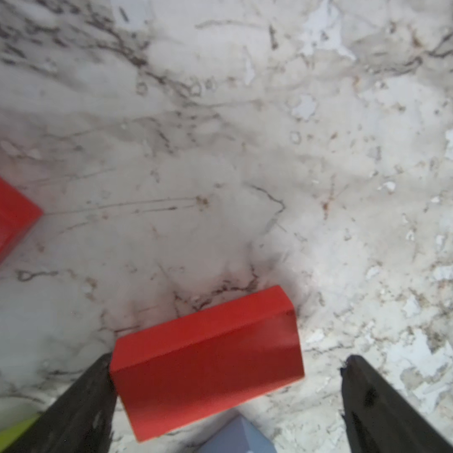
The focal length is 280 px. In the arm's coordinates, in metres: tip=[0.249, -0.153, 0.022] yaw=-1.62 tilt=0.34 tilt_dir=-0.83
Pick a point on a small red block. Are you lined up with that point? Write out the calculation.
Small red block: at (205, 360)
Going straight down, the gripper lands at: (228, 366)
Offset right in the image ~ -0.008 m
Offset up in the image ~ 0.006 m
Image right, in the arm's axes = (cos(yaw), sin(yaw)) = (cos(-1.62), sin(-1.62)) = (-0.049, -0.999)
Image up, in the arm's axes = (-sin(yaw), cos(yaw)) = (0.999, -0.049)
Move = offset right * image right + offset up * image up = -0.008 * (-0.049, -0.999) + 0.006 * (0.999, -0.049) = (0.006, 0.008) m
New position = tip + move = (0.249, -0.153) + (0.006, 0.008) = (0.255, -0.145) m
Length of the move = sqrt(0.006**2 + 0.008**2) = 0.010 m
Lined up (within 0.02 m)? 0.010 < 0.02, so yes
